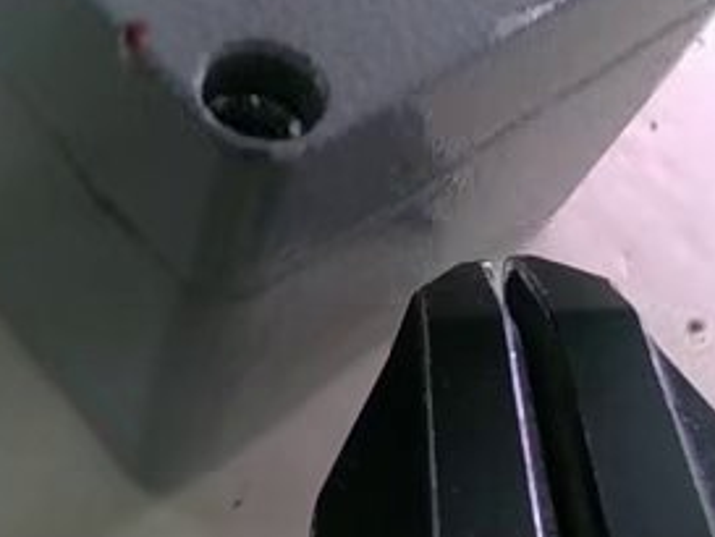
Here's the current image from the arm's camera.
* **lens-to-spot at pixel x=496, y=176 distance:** 0.094 meters
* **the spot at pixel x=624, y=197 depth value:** 0.144 meters
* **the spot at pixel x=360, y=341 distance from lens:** 0.111 meters
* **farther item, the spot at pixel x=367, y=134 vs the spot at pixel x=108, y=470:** The spot at pixel x=108, y=470
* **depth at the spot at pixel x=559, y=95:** 0.090 meters
